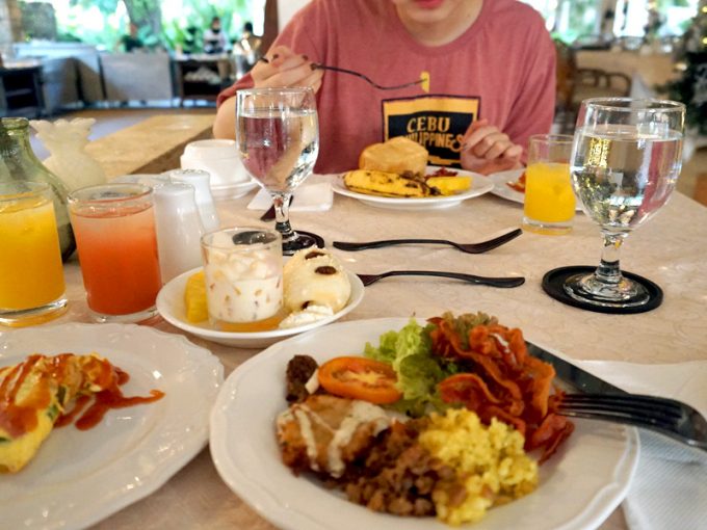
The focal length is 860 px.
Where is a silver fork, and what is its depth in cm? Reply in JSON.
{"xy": [434, 241], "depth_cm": 89.2}
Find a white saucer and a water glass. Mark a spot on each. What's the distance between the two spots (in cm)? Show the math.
White saucer: at (238, 340), depth ≈ 68.6 cm
Water glass: at (280, 149), depth ≈ 87.3 cm
Gap in the image plane ≈ 17.8 cm
Depth gap = 87.3 - 68.6 = 18.7 cm
Total distance = √(gap in the image plane² + depth gap²) = √(17.8² + 18.7²) = 25.8 cm
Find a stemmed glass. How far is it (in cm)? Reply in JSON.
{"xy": [622, 183], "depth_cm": 75.4}
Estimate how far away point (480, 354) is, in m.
0.605
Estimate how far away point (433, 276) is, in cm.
82.9
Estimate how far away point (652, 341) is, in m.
0.711
